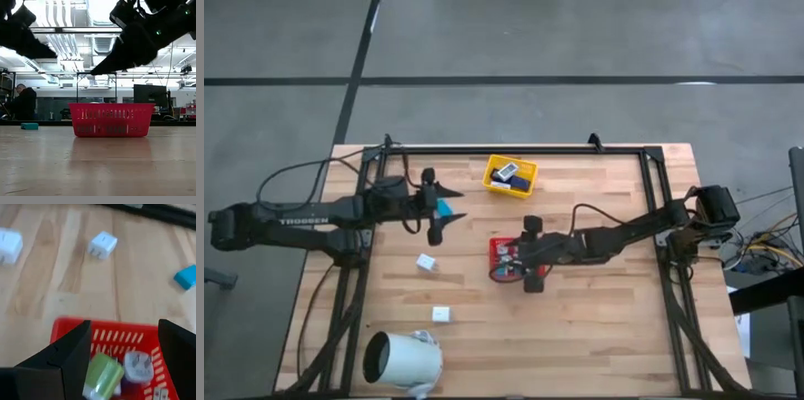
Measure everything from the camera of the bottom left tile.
> How far past the fingertips, in the pointing direction, is the white plug @ (138, 366)? In cm, please. Reply in plain English.
Still 5.0 centimeters.
> What planar nudge makes the fingers point straight at the white plug @ (138, 366)? In cm, please. Reply in plain English.
The offset is 1.5 centimeters right and 7.1 centimeters down.
